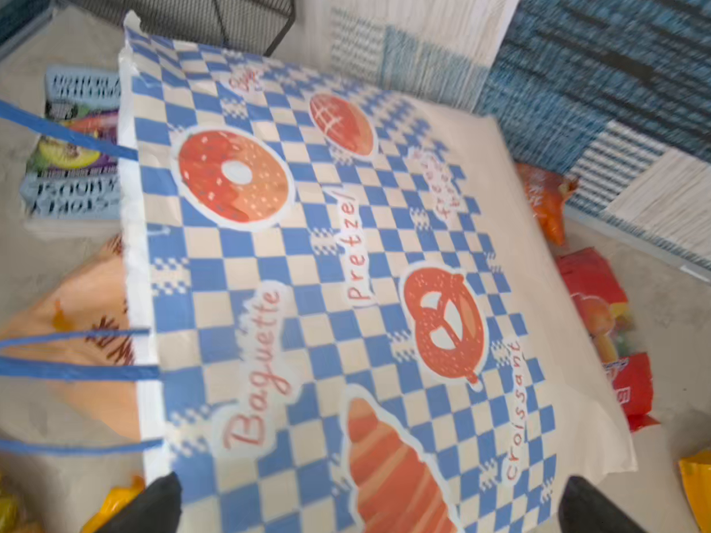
### How much space is there between your fingertips and the blue-and-white checked paper bag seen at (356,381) in meters?
0.082 m

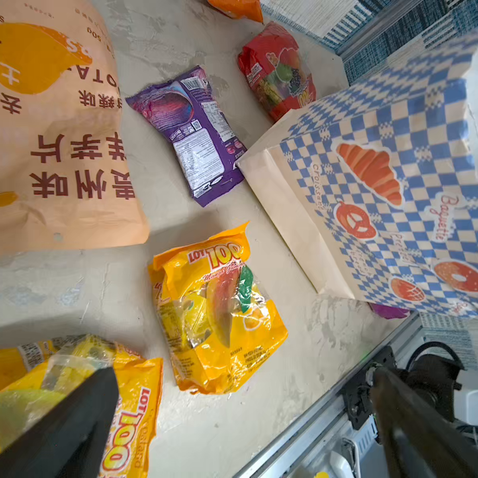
### How much space is there between your fingertips and the pale orange snack packet seen at (25,181) in meters?
0.247 m

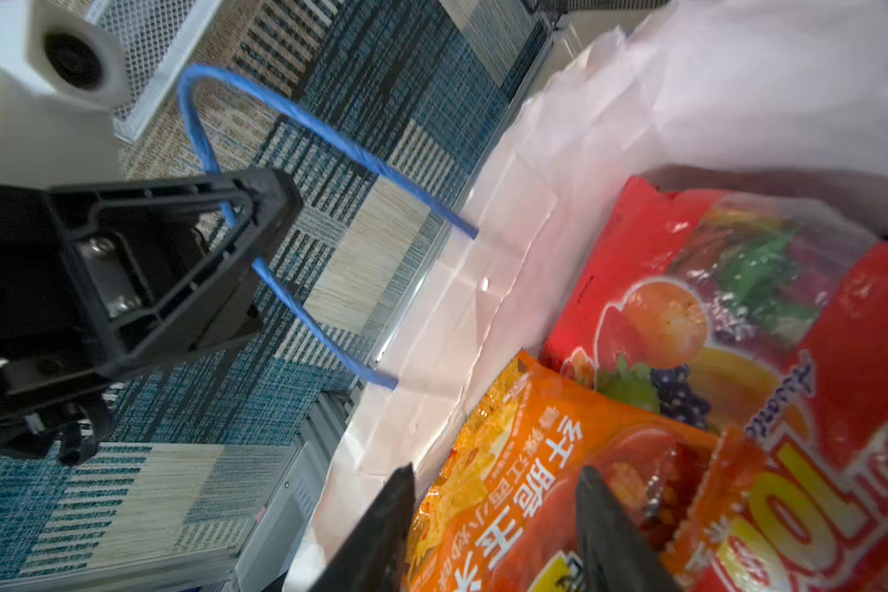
### How much space is there between your fingertips and the orange snack packet seen at (490,558) in meters?
0.057 m

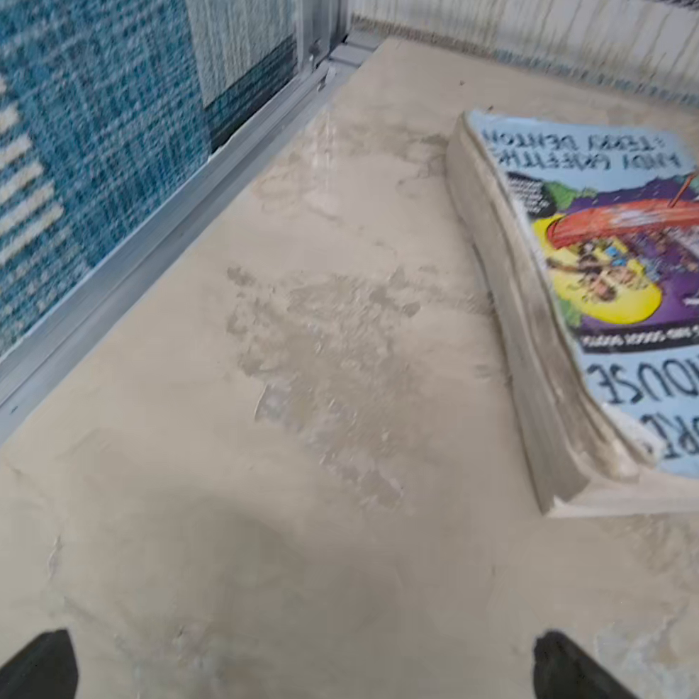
### How much space is there between your fingertips and the blue-grey cartoon book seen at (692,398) in meters?
0.168 m

